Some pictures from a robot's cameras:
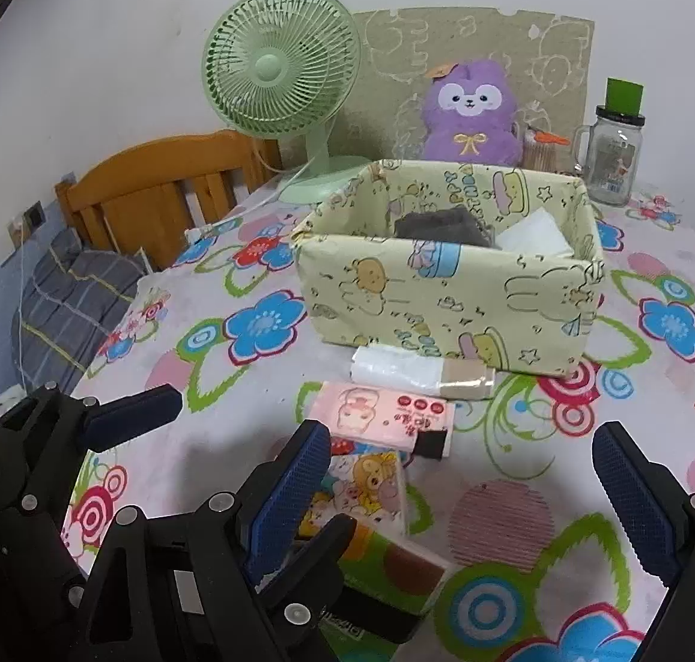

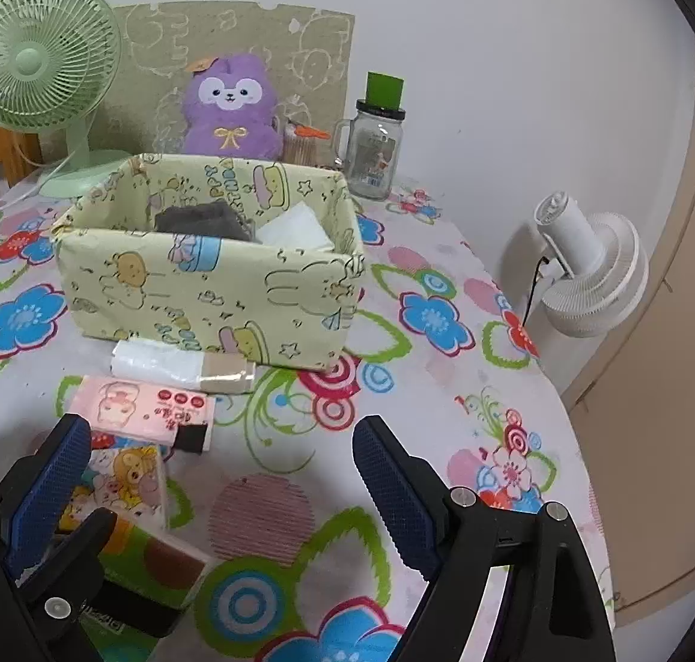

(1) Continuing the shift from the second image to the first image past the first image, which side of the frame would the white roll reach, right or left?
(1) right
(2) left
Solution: 1
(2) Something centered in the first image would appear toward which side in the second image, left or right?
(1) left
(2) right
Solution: 1
